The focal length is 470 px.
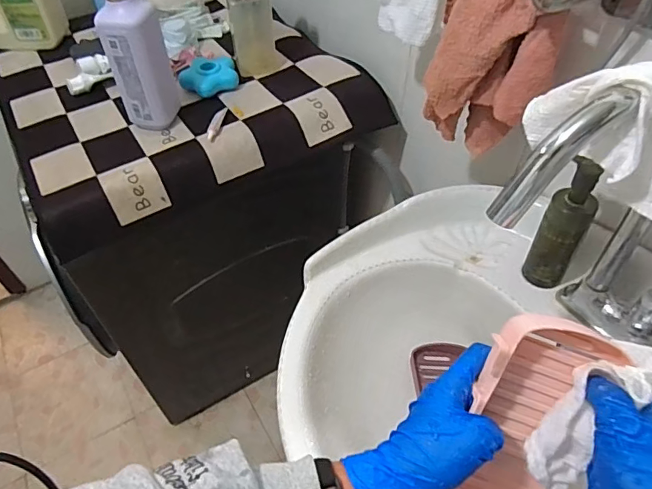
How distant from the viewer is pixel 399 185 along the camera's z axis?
857 millimetres

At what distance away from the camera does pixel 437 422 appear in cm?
33.4

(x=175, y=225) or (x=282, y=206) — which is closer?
(x=175, y=225)

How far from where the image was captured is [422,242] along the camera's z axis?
68.7 centimetres

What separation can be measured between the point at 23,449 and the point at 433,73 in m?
1.340

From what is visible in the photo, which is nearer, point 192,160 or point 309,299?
point 309,299

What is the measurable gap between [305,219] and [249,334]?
0.341 meters

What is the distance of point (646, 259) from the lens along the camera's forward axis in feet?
1.873

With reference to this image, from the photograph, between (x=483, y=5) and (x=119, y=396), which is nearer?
(x=483, y=5)

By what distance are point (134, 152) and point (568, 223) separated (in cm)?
59.2

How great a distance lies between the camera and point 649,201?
38.6 centimetres

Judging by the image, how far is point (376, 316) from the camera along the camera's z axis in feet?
2.189

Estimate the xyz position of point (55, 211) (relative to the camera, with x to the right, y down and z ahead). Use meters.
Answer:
(-0.385, -0.047, 0.635)

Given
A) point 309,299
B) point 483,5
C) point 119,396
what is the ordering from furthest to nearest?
point 119,396
point 309,299
point 483,5

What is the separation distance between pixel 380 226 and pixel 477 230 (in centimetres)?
13.9

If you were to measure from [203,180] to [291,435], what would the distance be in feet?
1.374

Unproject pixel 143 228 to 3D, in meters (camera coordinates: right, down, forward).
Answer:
(-0.290, -0.025, 0.721)

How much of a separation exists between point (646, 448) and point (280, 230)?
69.6cm

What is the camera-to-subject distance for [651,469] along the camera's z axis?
0.987 ft

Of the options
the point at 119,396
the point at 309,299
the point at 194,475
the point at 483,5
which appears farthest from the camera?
the point at 119,396

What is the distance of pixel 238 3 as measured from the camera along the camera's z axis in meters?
0.768

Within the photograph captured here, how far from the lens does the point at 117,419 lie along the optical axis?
49.43 inches

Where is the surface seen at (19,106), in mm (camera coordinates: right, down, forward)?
(-526, -237, 757)
